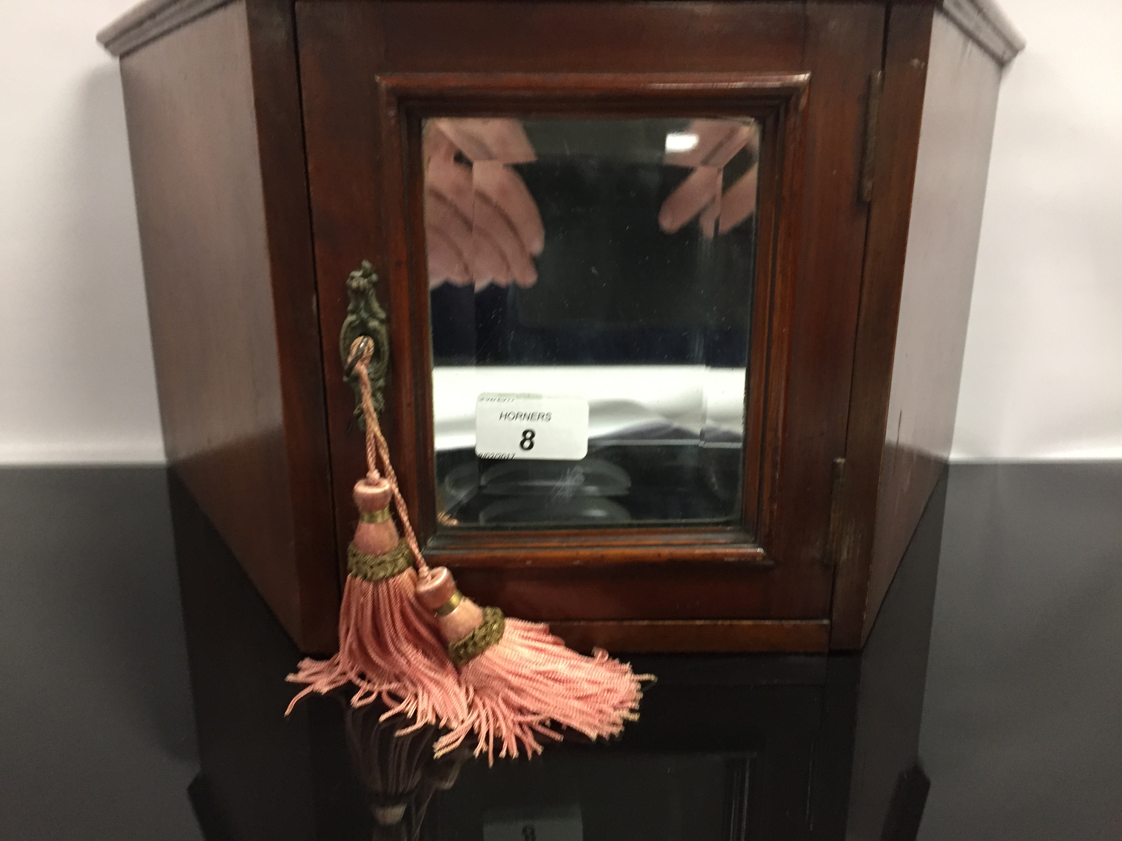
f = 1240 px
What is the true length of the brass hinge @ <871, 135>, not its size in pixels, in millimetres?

45 mm.

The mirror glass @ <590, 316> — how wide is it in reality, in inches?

4.8 in.

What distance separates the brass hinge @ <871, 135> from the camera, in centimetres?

42.7 cm.

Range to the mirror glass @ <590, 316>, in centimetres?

48.7 cm.

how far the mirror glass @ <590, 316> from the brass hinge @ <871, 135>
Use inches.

5.0 in.

